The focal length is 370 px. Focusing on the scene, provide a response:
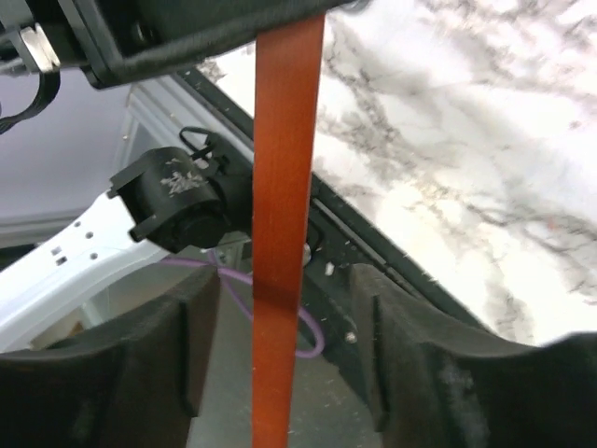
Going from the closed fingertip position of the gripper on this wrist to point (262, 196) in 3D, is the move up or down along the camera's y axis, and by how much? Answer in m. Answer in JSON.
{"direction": "up", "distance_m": 0.031}

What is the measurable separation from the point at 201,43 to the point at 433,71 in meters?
0.25

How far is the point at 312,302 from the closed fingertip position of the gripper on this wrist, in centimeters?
25.2

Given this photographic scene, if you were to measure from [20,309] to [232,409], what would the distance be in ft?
1.03

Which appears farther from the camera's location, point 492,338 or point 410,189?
point 410,189

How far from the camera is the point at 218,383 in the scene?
1.677ft

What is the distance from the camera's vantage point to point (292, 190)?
0.436 feet

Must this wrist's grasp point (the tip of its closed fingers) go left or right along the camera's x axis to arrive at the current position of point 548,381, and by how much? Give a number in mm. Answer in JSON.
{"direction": "right", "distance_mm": 31}

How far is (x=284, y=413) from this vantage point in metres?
0.19

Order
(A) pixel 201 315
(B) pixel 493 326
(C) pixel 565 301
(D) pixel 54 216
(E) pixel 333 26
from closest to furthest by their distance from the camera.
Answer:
(A) pixel 201 315, (C) pixel 565 301, (B) pixel 493 326, (E) pixel 333 26, (D) pixel 54 216

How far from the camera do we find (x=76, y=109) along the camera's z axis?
51.3cm

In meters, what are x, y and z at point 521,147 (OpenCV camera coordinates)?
(0.158, -0.057, 0.260)

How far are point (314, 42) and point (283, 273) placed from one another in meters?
0.09

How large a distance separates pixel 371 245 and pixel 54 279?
27.0 centimetres

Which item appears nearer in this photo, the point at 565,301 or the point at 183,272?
the point at 565,301

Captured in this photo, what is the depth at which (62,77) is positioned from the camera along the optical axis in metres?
0.48

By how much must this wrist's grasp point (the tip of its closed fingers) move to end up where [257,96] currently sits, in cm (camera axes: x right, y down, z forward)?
(-0.8, -6.1, -3.1)

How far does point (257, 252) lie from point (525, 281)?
0.22 m

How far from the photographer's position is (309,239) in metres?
0.38

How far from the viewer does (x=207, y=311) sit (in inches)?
4.75

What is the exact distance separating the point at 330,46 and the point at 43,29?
0.30 m

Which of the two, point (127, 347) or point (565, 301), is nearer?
point (127, 347)

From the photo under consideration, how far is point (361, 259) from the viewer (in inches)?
13.95

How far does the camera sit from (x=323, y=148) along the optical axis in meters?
0.36

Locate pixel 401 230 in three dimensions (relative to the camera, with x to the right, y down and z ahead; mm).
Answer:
(89, 4, 324)

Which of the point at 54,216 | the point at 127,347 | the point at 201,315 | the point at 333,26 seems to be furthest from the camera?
the point at 54,216

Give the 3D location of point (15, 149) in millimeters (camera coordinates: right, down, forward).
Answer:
(-392, -105, 497)
